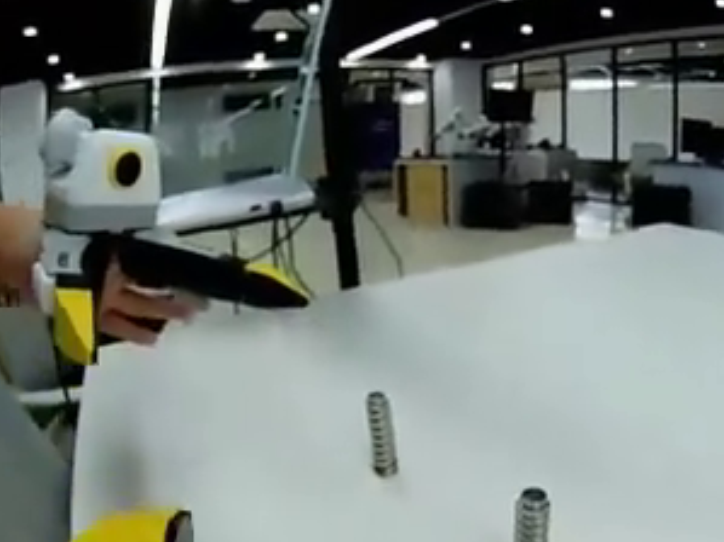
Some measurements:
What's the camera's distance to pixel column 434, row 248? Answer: Maybe 4483 mm.
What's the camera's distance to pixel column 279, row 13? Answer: Maybe 4777 mm.
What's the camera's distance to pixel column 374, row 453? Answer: Maybe 323 mm.
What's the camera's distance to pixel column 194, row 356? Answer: Maybe 557 mm.
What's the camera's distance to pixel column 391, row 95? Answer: Maybe 5631 mm.
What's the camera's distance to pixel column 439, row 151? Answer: Maybe 5450 mm.
